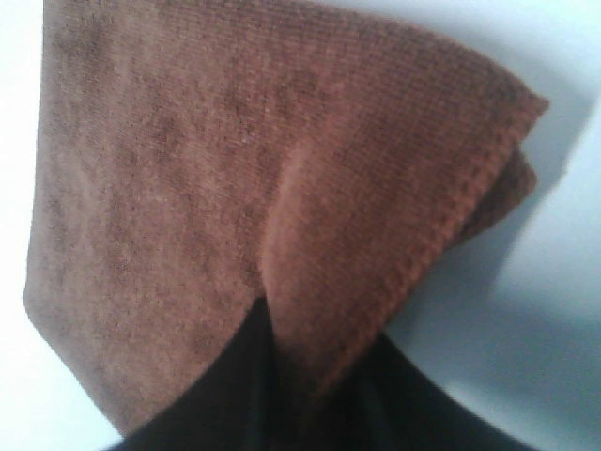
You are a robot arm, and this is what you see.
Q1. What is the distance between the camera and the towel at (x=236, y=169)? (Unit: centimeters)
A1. The towel at (x=236, y=169) sits about 12.6 centimeters away.

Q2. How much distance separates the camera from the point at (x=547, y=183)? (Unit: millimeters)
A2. The depth is 98 millimeters.

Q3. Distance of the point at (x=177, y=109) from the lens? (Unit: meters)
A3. The point at (x=177, y=109) sits about 0.139 meters away.

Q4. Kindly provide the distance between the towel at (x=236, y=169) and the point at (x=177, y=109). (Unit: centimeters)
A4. Approximately 3.0 centimeters.

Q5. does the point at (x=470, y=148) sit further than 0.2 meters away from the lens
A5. no

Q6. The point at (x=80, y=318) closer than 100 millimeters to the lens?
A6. no

